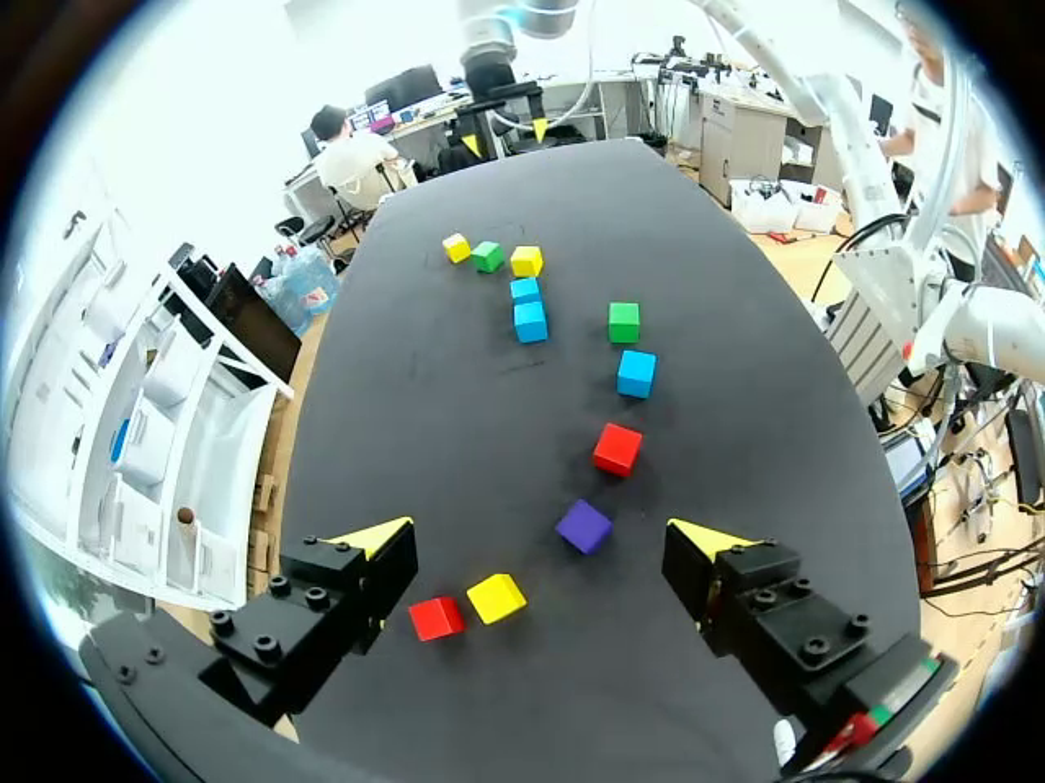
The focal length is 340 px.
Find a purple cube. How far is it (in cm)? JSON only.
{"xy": [585, 529], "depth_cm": 23.4}
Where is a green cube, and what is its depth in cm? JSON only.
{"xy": [622, 310], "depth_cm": 33.3}
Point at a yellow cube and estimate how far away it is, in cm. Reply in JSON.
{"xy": [495, 596], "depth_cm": 21.9}
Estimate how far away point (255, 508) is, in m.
1.14
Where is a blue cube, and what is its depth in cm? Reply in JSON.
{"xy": [637, 367], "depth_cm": 29.7}
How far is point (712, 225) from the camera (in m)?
0.44
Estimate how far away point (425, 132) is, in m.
2.18
